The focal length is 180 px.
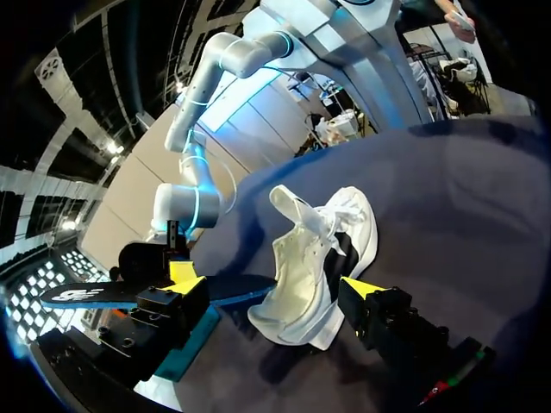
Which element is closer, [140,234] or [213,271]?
[213,271]

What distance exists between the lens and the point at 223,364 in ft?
0.895

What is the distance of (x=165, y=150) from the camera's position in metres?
1.873

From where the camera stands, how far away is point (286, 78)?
102.41 inches

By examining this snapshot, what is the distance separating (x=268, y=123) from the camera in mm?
2483

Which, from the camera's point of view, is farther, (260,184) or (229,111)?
(229,111)

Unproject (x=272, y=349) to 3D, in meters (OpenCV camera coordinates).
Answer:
(-0.004, 0.248, 0.246)

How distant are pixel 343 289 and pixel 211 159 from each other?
2.236 m

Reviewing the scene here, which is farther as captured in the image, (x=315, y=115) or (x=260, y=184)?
(x=315, y=115)

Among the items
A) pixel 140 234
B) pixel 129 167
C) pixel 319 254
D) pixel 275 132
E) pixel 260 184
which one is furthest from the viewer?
pixel 275 132

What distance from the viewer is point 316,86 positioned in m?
2.448

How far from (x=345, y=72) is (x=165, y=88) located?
6.621 meters

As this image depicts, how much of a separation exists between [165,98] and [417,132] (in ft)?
22.812

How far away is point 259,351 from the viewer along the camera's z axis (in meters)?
0.257

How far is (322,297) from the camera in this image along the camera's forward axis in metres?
0.193

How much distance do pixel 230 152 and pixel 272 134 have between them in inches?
27.94

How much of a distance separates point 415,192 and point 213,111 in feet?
6.846

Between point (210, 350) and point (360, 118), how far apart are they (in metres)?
2.789

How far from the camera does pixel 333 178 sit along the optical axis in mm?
471

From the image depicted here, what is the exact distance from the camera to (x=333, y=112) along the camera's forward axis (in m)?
2.393

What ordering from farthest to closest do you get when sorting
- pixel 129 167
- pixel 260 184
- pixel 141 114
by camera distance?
pixel 141 114, pixel 129 167, pixel 260 184

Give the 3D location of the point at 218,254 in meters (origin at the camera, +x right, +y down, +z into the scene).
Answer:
(-0.219, 0.185, 0.662)

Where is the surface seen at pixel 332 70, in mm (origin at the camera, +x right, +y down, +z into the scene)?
(240, -576, 583)
